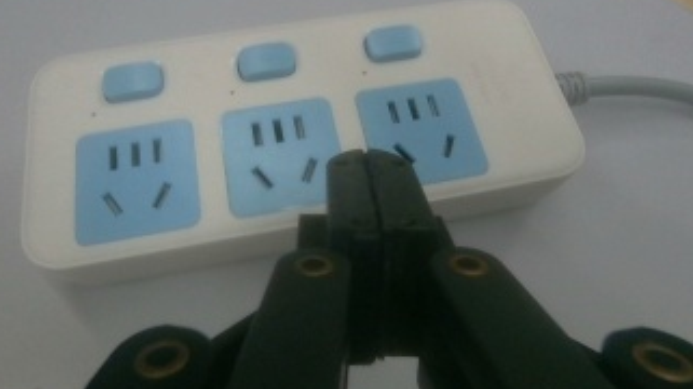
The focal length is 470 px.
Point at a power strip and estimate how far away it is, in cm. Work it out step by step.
Position in the image: (188, 130)
Edges: (25, 179), (558, 91)
Size in the image = √((558 − 25)² + (179 − 91)²) = 540 px
Physical size ≈ 16.6 cm
Distance = focal length × physical size ÷ size in the image = 470 × 16.6 ÷ 540 = 14.4 cm
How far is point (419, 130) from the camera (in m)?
0.14
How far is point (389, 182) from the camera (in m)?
0.09
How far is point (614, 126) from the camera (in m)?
0.18
